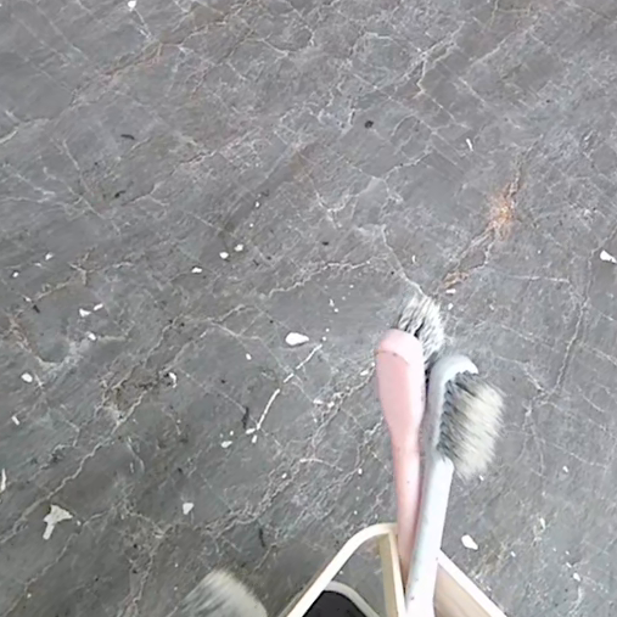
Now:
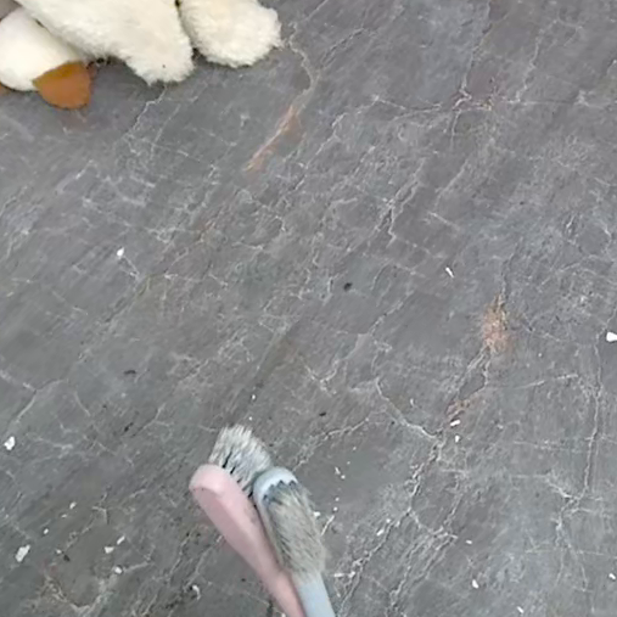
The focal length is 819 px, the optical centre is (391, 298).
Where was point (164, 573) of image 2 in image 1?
[141, 353]
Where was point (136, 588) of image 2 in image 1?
[109, 359]
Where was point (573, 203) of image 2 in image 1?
[594, 119]
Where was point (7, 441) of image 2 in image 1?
out of view
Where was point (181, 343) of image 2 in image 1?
[188, 125]
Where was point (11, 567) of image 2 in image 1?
out of view
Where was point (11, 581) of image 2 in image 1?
out of view
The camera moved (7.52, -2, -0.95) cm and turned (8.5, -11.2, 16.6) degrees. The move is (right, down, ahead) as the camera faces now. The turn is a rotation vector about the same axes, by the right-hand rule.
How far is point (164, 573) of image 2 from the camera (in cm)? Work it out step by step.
Same point in image 1: (141, 353)
Lens distortion: small, but non-square pixels can throw off triangulation
Estimated depth ≈ 33.9 cm
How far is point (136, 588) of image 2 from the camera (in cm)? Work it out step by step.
Same point in image 1: (109, 359)
Lens distortion: small, but non-square pixels can throw off triangulation
Estimated depth ≈ 33.7 cm
